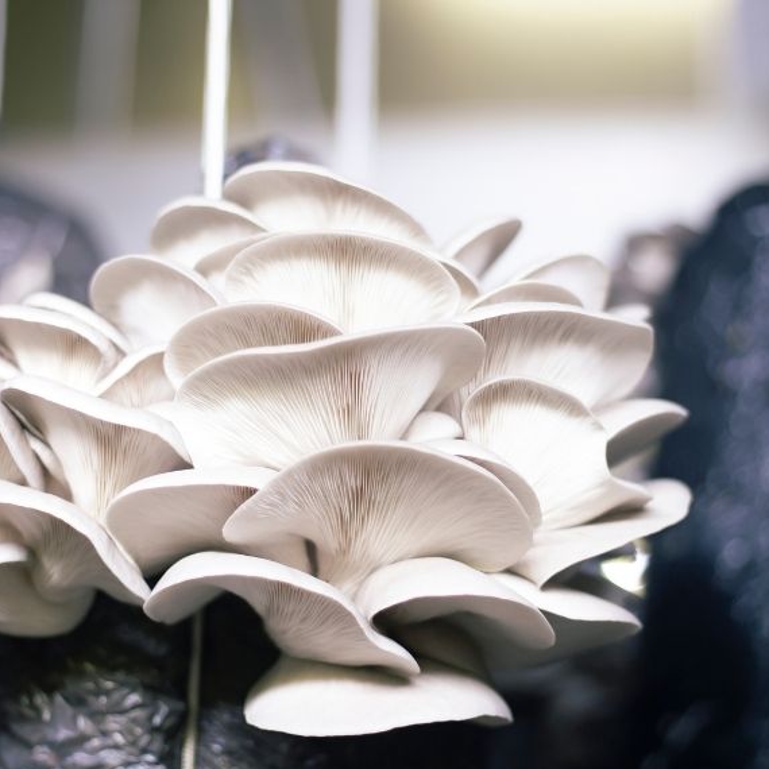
Prompt: Give an estimate of the overall length of the ruffled mushroom cap @ (319, 394).
A: 13.7 cm B: 9.7 cm
Response: B: 9.7 cm

Prompt: What is the longest dimension of the fan-shaped mushroom cap @ (382, 511)?
A: 9.0 cm B: 5.9 cm
Response: A: 9.0 cm

